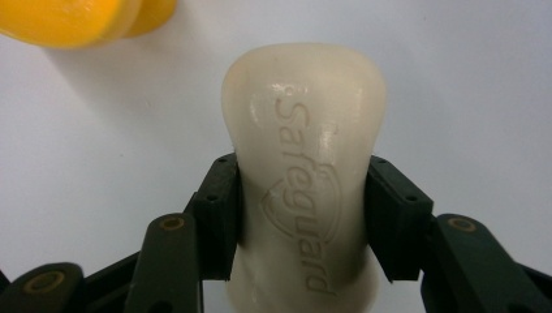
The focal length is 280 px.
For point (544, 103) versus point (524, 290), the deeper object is point (544, 103).
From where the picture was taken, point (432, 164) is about 14.6 cm away.
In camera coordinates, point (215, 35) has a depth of 14.3 cm.
